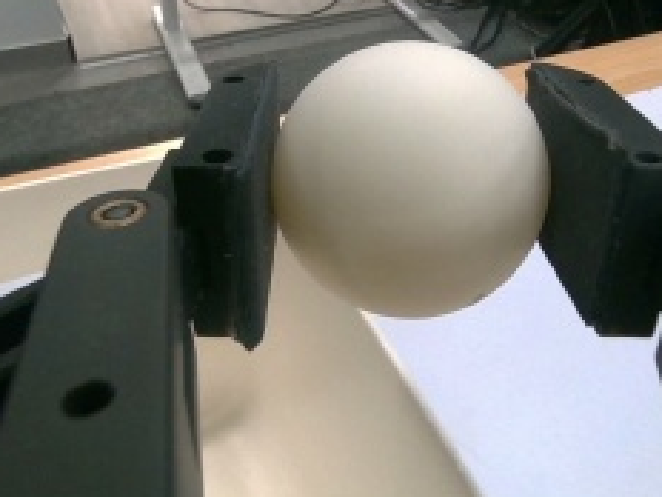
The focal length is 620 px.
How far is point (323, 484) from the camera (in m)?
0.238
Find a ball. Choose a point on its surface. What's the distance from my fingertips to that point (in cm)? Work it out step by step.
Where the fingertips would meet: pixel (388, 141), depth ≈ 10.8 cm
Ball: pixel (409, 149), depth ≈ 9.4 cm
Forward = object depth − fingertip depth = 9.4 − 10.8 = -1.4 cm
Right of the fingertips ≈ 0.3 cm
Down from the fingertips ≈ 0.2 cm
Total distance = √(forward² + right² + down²) = √((-1.4)² + 0.3² + 0.2²) = 1.4 cm
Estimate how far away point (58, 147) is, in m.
1.435
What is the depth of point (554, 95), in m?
0.101
